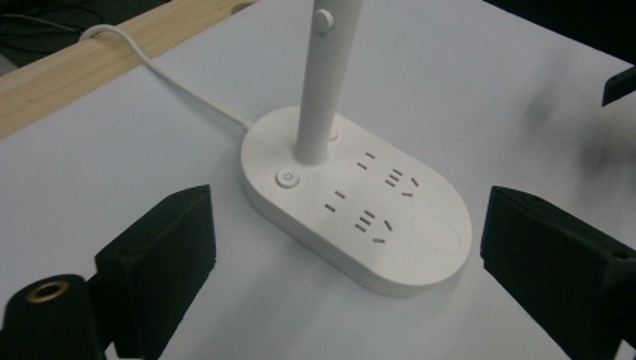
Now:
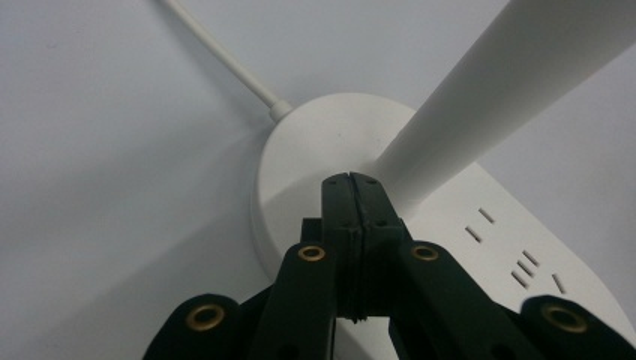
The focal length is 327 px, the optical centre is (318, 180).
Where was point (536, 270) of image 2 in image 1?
[400, 177]
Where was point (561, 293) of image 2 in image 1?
[416, 186]
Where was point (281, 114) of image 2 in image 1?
[247, 128]
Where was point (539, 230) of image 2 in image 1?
[403, 157]
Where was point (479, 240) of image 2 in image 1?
[365, 168]
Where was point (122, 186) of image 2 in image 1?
[173, 185]
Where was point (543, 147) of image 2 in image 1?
[428, 110]
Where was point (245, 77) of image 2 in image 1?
[225, 113]
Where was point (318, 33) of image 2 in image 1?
[266, 74]
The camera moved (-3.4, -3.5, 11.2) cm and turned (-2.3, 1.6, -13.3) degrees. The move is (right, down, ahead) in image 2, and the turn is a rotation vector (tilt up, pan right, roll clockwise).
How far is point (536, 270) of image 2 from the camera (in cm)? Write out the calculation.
In image 1: (400, 177)
Lens distortion: small
Corrected for the turn = (400, 177) rotated by (2.3, -1.6, 13.3) degrees = (390, 182)
Parallax in x = 390 − 536 = -146 px
Pixels from centre = 390 − 318 = 72 px
Depth = (focal length × move right − pixels from centre × move ahead) ÷ parallax = (327 × (-3.4) − 72 × 11.2) ÷ (-146) = (-1111.8 − 806.4) ÷ (-146) = -1918.2 ÷ (-146) = 13.1 cm
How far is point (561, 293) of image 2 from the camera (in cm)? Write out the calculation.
In image 1: (416, 186)
Lens distortion: small
Corrected for the turn = (416, 186) rotated by (2.3, -1.6, 13.3) degrees = (404, 194)
Parallax in x = 404 − 561 = -157 px
Pixels from centre = 404 − 318 = 86 px
Depth = (focal length × move right − pixels from centre × move ahead) ÷ parallax = (327 × (-3.4) − 86 × 11.2) ÷ (-157) = (-1111.8 − 963.2) ÷ (-157) = -2075 ÷ (-157) = 13.2 cm
